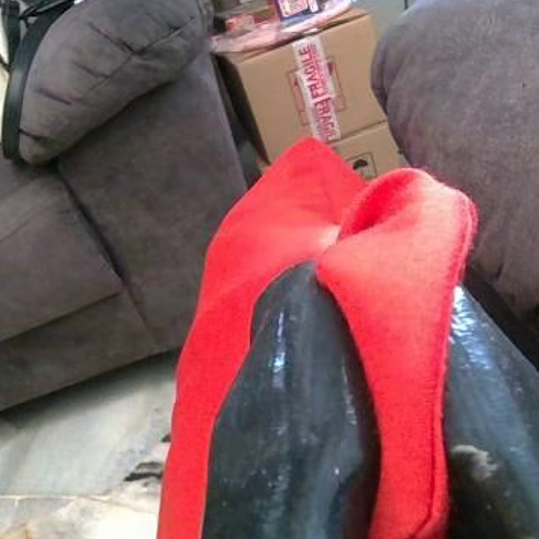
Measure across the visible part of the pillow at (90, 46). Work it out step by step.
True size ≈ 13.5 cm
Edge pixels: (68, 12), (127, 103)
Size in the image = √((127 - 68)² + (103 - 12)²) = 108 px
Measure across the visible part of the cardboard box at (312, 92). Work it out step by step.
True size ≈ 16.1 cm
Edge pixels: (295, 41), (330, 141)
Size in the image = √((330 - 295)² + (141 - 41)²) = 106 px
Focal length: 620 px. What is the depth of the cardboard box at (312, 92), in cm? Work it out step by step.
Distance from the camera = focal length × true size / size in the image = 620 × 16.1 / 106 = 94.2 cm
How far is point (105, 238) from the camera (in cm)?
83.3
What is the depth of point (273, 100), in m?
0.949
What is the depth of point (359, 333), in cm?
6.2
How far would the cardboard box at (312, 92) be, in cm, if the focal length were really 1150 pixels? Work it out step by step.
Distance from the camera = focal length × true size / size in the image = 1150 × 16.1 / 106 = 174.7 cm
